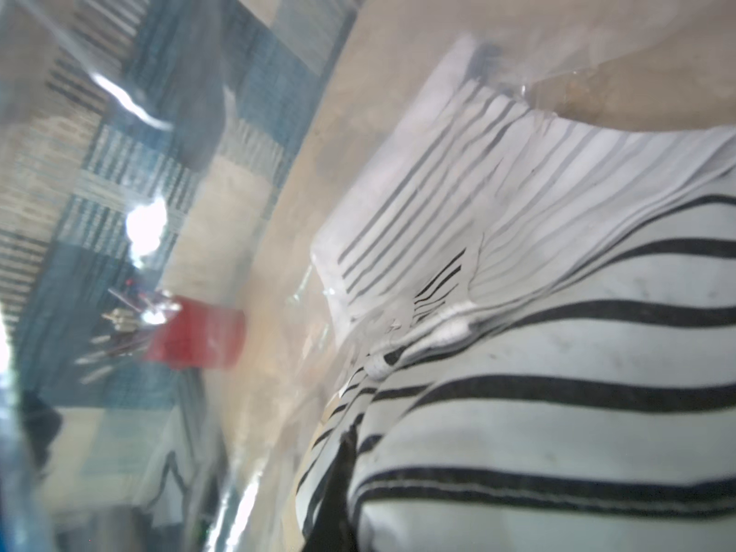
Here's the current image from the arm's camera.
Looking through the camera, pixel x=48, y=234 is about 17.1 inches away.
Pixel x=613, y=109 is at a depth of 7.7 inches.
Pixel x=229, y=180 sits 21.6 inches from the camera.
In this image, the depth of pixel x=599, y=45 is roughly 8.4 inches.
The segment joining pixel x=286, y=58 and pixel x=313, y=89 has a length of 2.6 inches.
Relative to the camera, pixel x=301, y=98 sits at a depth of 22.7 inches.
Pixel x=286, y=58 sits 21.3 inches from the camera.
